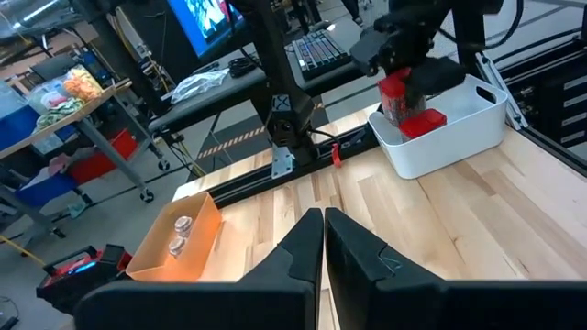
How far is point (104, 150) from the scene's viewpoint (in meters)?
2.809

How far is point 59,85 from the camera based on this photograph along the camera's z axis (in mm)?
2724

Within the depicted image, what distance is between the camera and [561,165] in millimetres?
413

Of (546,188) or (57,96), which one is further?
(57,96)

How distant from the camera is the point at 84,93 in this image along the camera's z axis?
9.125ft

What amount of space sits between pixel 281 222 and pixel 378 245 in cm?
50.8

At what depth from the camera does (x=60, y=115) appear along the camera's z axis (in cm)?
260.9

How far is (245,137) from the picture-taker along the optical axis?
3.247 meters

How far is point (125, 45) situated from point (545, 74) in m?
1.107

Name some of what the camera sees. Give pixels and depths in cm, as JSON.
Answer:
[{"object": "red container", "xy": [394, 99], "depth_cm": 47.4}]

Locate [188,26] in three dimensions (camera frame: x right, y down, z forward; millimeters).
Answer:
(-319, -420, 873)

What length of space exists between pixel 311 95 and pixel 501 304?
92.9cm

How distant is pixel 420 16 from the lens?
38.1 cm

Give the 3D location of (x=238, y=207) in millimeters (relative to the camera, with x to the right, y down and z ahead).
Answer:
(-131, 90, 672)

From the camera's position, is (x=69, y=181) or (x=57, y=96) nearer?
(x=57, y=96)

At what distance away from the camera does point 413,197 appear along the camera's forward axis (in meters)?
0.483

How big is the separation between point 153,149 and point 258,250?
11.799ft

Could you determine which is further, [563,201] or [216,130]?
[216,130]
